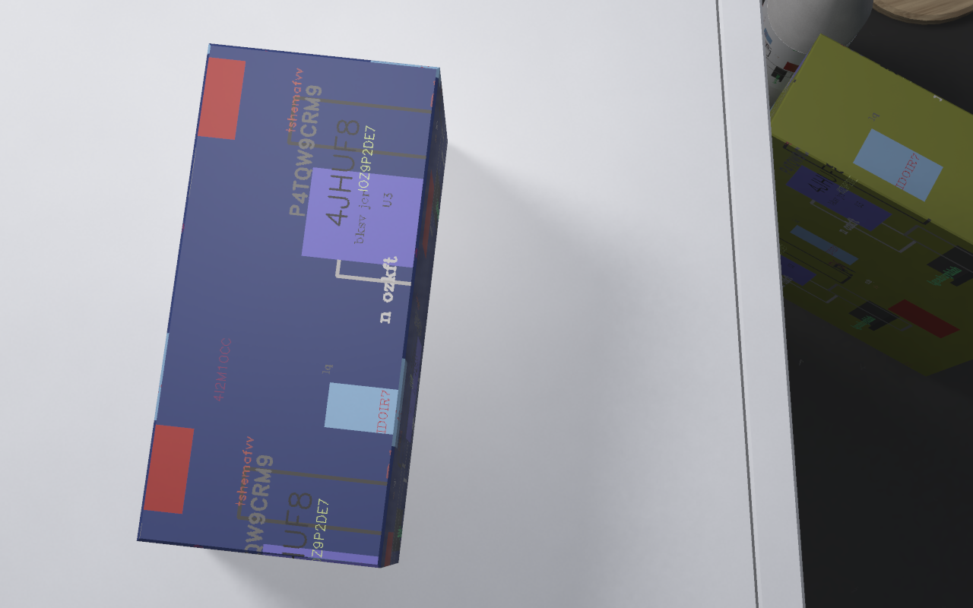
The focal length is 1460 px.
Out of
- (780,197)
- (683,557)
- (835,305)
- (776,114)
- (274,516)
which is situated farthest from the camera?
(835,305)

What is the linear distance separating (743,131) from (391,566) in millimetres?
174

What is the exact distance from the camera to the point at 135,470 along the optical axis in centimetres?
44.4

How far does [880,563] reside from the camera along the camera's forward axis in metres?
0.96

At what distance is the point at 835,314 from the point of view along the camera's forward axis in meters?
0.96

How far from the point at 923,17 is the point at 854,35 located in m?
0.15

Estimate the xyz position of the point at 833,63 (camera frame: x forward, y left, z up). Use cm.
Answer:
(72.4, -17.2, 11.9)

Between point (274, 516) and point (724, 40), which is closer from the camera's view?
point (274, 516)

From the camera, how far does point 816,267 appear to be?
88.4 cm

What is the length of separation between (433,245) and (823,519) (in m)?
0.60

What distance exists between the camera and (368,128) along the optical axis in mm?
383

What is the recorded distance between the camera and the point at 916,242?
0.75m

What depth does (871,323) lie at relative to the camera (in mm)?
934

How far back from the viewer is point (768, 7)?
90.3cm

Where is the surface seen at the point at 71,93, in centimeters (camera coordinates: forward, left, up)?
(46.3, 13.2, 6.7)

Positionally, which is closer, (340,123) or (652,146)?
(340,123)
